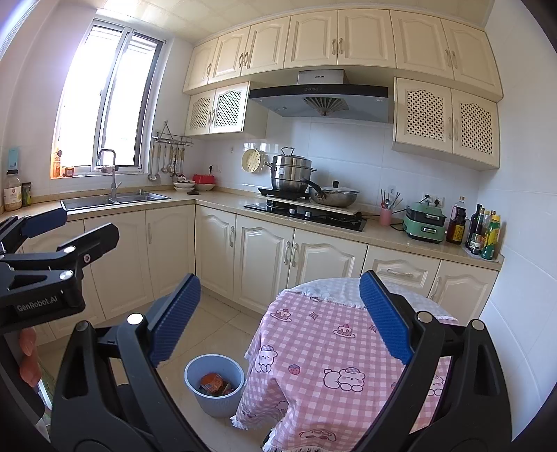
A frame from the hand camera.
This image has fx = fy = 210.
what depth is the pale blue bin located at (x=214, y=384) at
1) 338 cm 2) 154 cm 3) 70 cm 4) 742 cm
3
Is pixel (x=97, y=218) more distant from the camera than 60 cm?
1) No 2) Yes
2
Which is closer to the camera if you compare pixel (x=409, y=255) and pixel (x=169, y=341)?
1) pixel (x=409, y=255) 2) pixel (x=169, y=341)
2
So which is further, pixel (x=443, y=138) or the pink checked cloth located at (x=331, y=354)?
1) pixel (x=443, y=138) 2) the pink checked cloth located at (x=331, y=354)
1
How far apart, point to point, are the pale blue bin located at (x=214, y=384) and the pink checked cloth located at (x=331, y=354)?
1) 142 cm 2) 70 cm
2
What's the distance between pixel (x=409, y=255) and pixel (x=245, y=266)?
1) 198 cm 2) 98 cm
2
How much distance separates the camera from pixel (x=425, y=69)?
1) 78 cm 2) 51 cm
1
